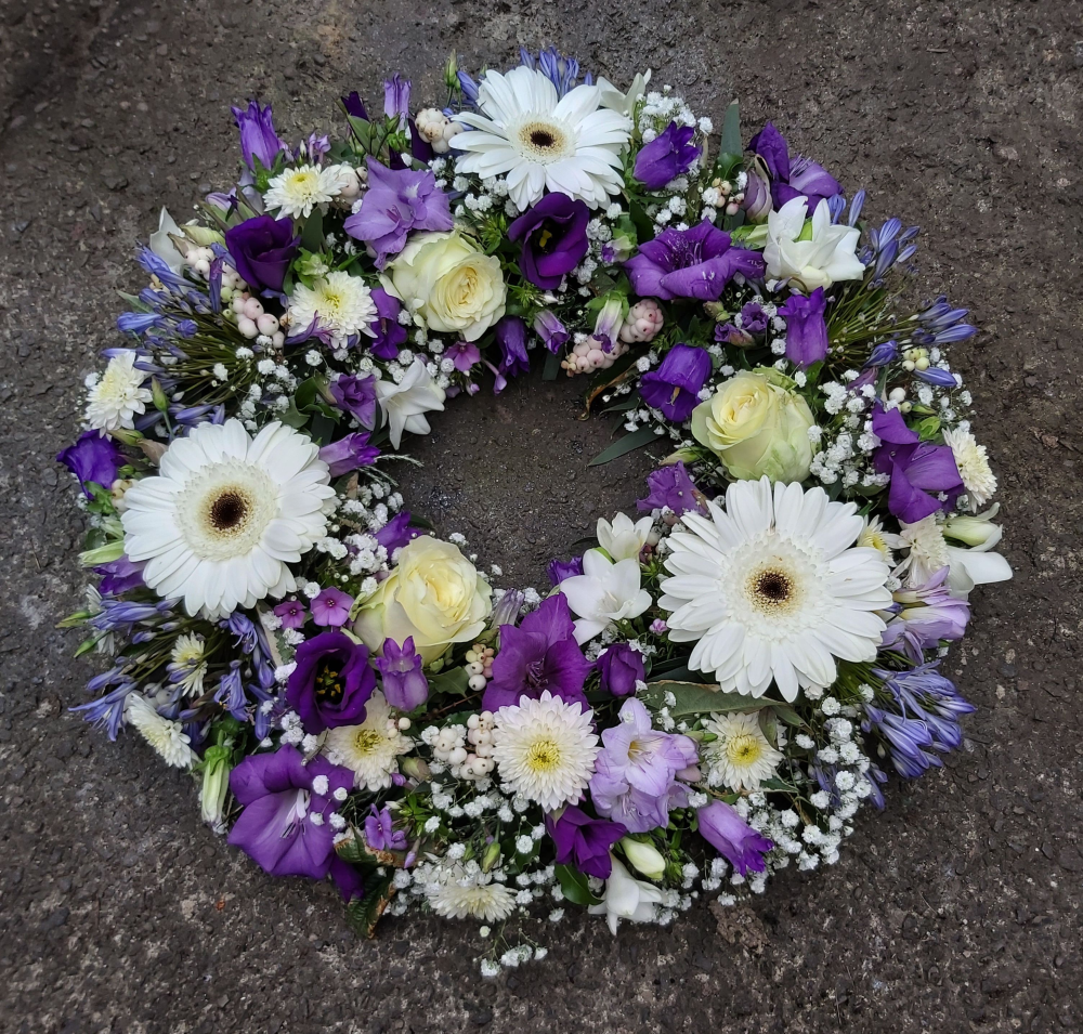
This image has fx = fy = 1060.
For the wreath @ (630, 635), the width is 418 mm.
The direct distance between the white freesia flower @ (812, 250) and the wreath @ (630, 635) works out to 196 mm.
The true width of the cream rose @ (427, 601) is 60 mm.
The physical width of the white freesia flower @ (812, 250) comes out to 50 mm.
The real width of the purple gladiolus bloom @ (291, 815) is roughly 76 mm.
